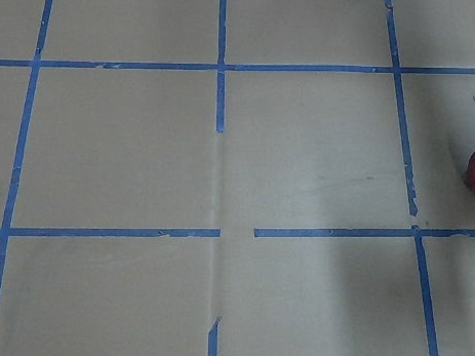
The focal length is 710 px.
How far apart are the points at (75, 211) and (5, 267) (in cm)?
9.9
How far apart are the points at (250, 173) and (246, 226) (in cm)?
7.1
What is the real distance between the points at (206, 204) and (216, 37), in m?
0.252
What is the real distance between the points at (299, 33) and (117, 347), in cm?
48.0
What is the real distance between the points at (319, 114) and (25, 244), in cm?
39.7
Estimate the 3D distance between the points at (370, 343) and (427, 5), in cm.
49.8
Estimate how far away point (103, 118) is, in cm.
93.0
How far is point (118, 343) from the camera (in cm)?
78.5
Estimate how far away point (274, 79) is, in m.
0.967
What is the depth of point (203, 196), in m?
0.872
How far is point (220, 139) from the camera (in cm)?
91.4
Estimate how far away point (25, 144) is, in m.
0.898
